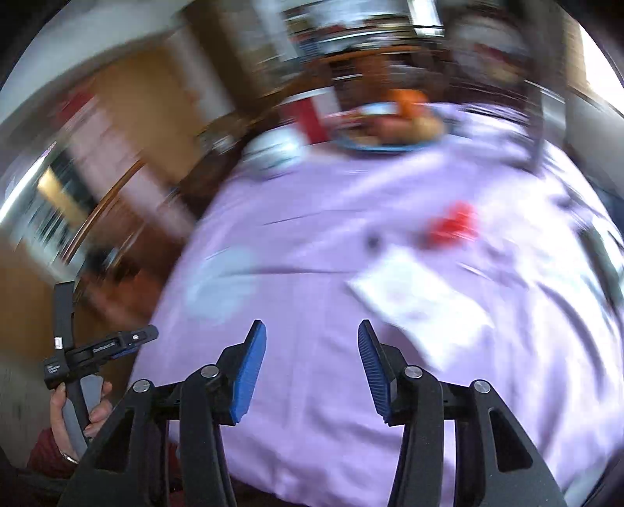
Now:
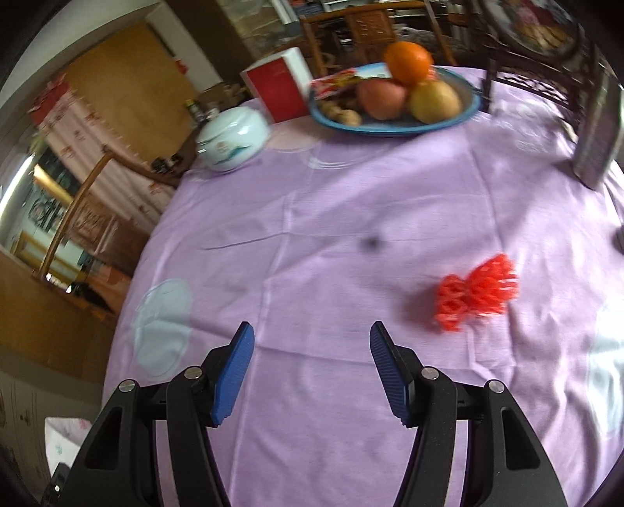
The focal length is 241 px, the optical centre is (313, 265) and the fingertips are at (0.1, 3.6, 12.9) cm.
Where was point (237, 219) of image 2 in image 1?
[286, 204]
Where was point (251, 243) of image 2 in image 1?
[301, 218]
